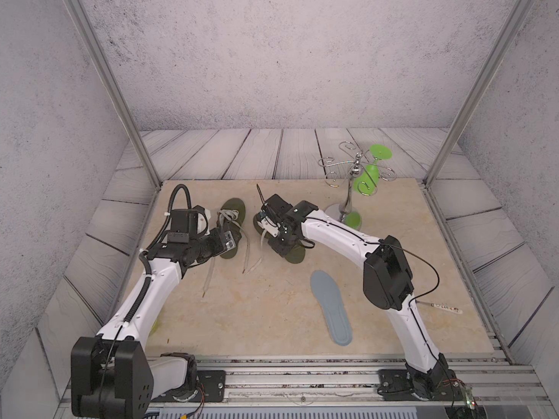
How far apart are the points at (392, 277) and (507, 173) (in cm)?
57.5
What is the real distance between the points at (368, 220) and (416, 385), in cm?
57.1
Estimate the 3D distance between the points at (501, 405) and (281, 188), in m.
0.945
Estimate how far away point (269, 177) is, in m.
1.257
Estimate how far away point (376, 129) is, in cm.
108.7
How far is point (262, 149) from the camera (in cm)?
115.1
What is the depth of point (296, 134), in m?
1.104
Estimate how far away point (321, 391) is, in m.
0.742
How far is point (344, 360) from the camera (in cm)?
81.4
